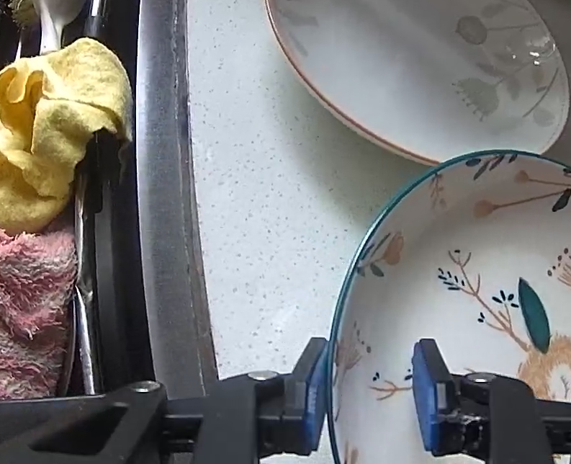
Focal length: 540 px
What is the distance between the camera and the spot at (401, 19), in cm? Its depth is about 30.4cm.
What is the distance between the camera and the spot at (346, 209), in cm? Its depth is about 25.3cm.
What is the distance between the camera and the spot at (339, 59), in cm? Its depth is about 27.9cm.
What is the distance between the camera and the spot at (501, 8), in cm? Its depth is about 31.1cm.
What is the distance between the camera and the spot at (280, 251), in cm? Its depth is about 23.6cm.
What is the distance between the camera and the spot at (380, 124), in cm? Its depth is about 26.9cm.
